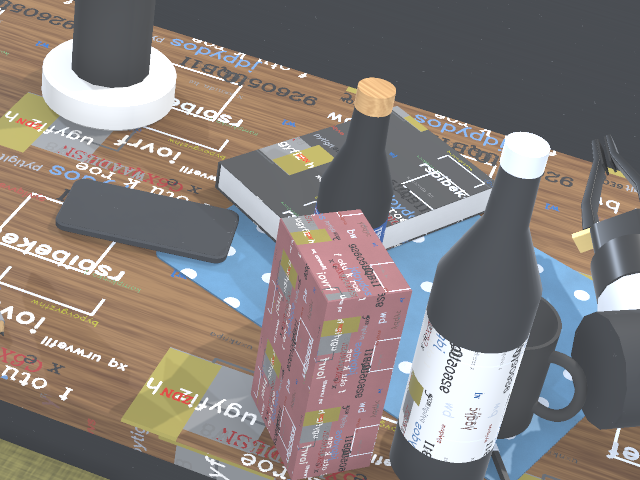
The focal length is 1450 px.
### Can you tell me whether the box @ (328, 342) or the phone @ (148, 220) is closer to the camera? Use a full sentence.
Of the box @ (328, 342) and the phone @ (148, 220), the camera is closer to the box.

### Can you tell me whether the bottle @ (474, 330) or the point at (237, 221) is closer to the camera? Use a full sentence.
Of the bottle @ (474, 330) and the point at (237, 221), the camera is closer to the bottle @ (474, 330).

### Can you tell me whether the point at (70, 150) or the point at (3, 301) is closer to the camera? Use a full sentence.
Of the point at (70, 150) and the point at (3, 301), the camera is closer to the point at (3, 301).

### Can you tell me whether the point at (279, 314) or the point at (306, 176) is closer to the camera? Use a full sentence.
Of the point at (279, 314) and the point at (306, 176), the camera is closer to the point at (279, 314).

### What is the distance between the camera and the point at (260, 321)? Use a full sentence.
The distance from the camera to the point at (260, 321) is 4.1 ft.

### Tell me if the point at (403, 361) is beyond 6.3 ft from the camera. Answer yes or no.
no

